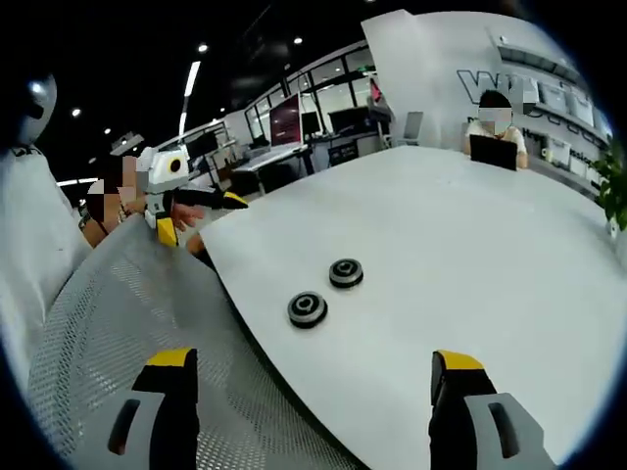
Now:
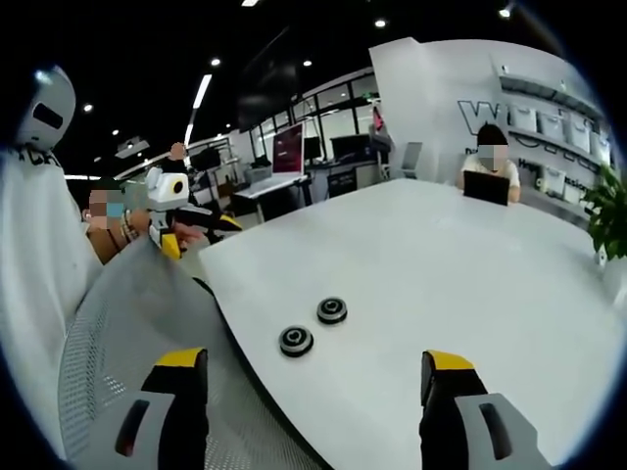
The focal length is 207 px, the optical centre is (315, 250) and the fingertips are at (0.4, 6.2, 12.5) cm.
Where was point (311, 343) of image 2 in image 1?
[324, 311]
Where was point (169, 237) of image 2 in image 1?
[166, 222]
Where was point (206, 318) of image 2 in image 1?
[208, 296]
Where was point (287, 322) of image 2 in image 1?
[297, 290]
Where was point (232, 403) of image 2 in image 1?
[239, 387]
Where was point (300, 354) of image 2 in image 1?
[312, 325]
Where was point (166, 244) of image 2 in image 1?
[161, 230]
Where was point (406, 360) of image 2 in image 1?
[424, 330]
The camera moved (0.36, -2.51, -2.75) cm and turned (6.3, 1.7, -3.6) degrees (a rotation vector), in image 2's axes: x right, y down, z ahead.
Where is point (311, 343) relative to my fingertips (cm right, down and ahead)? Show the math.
Match in image 1: (324, 311)
Lens distortion: small
With the camera's turn undone = (324, 311) rotated by (-6.3, -1.7, 3.6) degrees = (313, 337)
Disparity in y = 337 − 343 = -6 px, too small to triangulate
Depth by eye ≈ 23.7 cm
Right of the camera ≈ -0.5 cm
Down from the camera ≈ 11.5 cm
Offset = (right, down, depth) − fingertips = (-0.5, 11.5, 23.7) − (0.4, 6.2, 12.5) = (-0.9, 5.3, 11.2) cm
Between the fingers? no
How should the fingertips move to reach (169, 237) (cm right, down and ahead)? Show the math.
Match in image 1: (166, 222)
Lens distortion: too large to triangulate
Depth by eye ≈ 25.1 cm
Right of the camera ≈ -21.4 cm
Down from the camera ≈ -1.9 cm
Offset = (right, down, depth) − fingertips = (-21.4, -1.9, 25.1) − (0.4, 6.2, 12.5) = (-21.8, -8.1, 12.6) cm
Between the fingers? no
